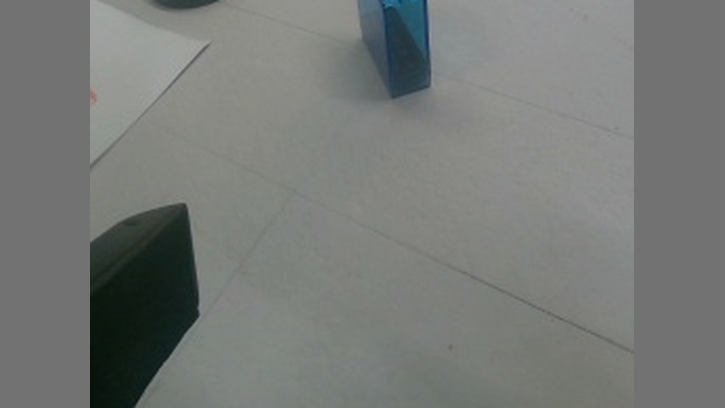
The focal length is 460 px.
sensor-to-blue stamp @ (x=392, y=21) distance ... 19 centimetres
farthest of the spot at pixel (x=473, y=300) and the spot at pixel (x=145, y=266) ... the spot at pixel (x=473, y=300)
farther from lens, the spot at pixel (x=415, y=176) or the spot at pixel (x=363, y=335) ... the spot at pixel (x=415, y=176)
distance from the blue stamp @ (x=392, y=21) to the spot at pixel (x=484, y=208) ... 9 centimetres
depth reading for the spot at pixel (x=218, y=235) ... 20 centimetres
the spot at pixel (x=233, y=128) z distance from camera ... 23 centimetres
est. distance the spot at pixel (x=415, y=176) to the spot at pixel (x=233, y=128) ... 10 centimetres
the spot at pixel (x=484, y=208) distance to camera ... 19 centimetres
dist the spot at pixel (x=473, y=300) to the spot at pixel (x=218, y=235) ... 11 centimetres
